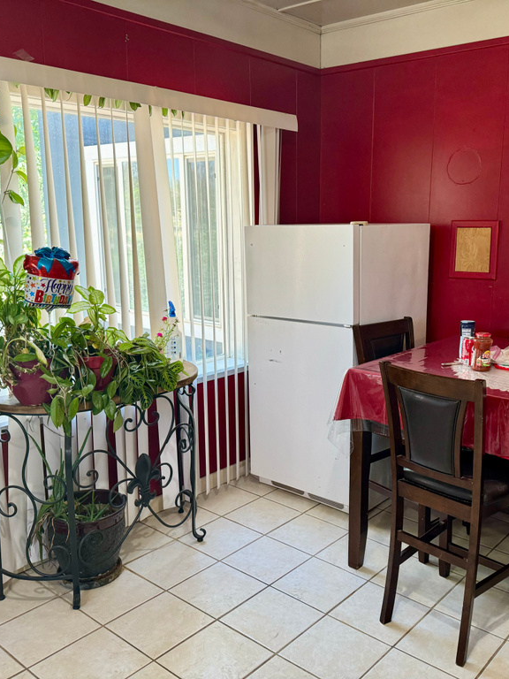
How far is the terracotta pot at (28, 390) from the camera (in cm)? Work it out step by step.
Endpoints: (11, 388), (49, 388)
Physical size ≈ 13.6 cm
Size in pixels = 49 − 11 = 38 px
Focal length ≈ 620 px
Depth = focal length × physical size ÷ size in pixels = 620 × 13.6 ÷ 38 = 221.9 cm
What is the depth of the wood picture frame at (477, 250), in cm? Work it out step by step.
Endpoints: (474, 220), (474, 278)
Physical size ≈ 30.4 cm
Size in pixels = 278 − 220 = 58 px
Depth = focal length × physical size ÷ size in pixels = 620 × 30.4 ÷ 58 = 325.0 cm
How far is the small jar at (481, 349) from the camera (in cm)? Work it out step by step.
Endpoints: (484, 332), (479, 371)
Physical size ≈ 15.6 cm
Size in pixels = √((484 − 479)² + (371 − 332)²) = 39 px
Depth = focal length × physical size ÷ size in pixels = 620 × 15.6 ÷ 39 = 248.0 cm
